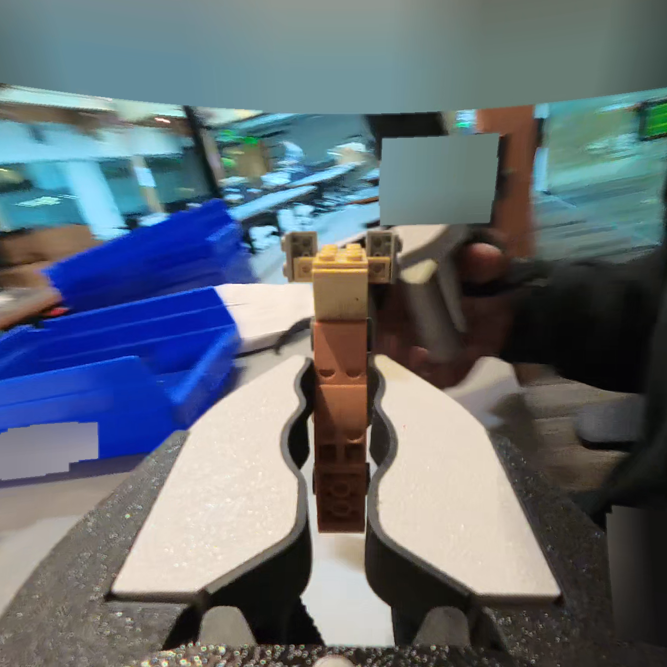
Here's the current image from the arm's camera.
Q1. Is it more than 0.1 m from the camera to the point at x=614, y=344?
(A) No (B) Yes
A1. B

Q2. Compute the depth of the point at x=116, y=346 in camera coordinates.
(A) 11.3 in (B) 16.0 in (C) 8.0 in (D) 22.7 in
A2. D

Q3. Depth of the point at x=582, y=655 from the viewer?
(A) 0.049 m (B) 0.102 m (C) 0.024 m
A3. A

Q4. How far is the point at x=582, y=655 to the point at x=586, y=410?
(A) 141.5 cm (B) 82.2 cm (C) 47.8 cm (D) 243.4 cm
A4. C

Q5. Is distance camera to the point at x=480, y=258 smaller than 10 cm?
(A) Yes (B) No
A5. B

